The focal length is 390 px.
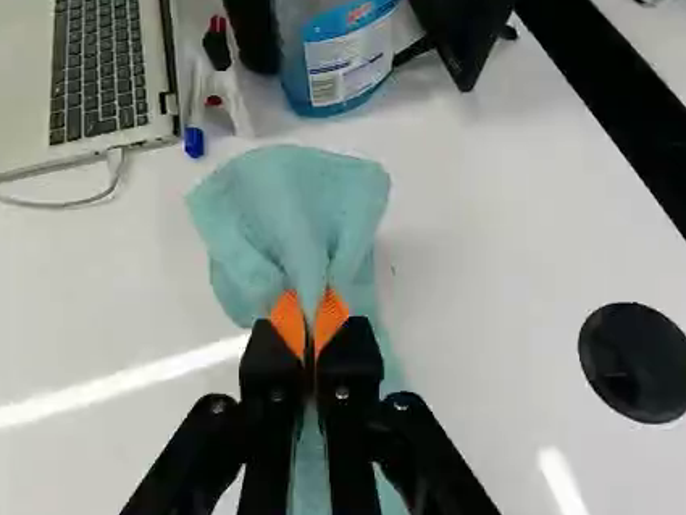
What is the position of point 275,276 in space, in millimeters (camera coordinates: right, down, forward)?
(-32, 9, 180)

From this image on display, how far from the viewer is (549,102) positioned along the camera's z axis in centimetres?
39.4

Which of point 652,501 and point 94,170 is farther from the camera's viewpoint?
point 94,170

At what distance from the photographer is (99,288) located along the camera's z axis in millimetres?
319

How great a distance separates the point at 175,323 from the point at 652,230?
0.413 m

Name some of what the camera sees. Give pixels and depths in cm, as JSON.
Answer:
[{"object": "table", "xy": [489, 275], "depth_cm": 33.3}]

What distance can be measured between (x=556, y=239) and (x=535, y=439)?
161mm

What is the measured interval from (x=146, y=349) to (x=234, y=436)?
0.735 feet

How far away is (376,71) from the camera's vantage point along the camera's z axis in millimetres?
354

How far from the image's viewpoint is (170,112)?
368mm

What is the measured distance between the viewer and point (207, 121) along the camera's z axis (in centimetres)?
38.0

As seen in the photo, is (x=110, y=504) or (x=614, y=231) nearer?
(x=110, y=504)

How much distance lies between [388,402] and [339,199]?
3.68 inches

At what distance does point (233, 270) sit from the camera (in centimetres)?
17.9

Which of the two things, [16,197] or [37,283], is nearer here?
[37,283]

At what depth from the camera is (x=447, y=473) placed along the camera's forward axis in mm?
106

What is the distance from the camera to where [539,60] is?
16.20 inches

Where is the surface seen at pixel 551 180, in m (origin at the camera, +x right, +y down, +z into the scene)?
(0.189, -0.072, 0.364)
